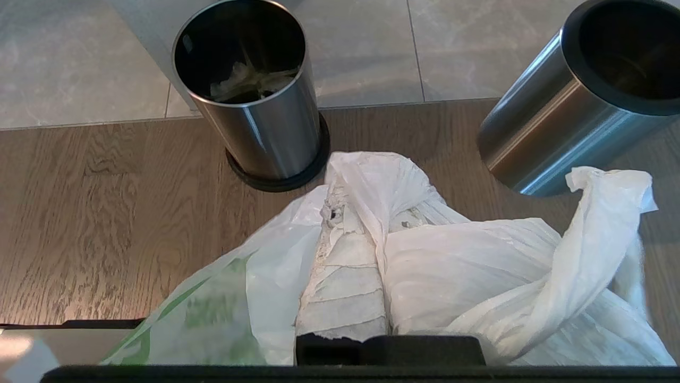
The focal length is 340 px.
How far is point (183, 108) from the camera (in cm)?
80.6
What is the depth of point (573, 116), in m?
0.533
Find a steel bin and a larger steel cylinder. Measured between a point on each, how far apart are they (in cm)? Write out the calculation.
Steel bin: pixel (255, 111), depth ≈ 47.2 cm
Larger steel cylinder: pixel (573, 100), depth ≈ 51.8 cm
Offset across the image ≈ 47.4 cm
Depth offset = 51.8 − 47.2 = 4.6 cm
Distance = √(offset across the image² + depth offset²) = √(47.4² + 4.6²) = 47.6 cm
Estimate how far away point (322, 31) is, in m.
0.877
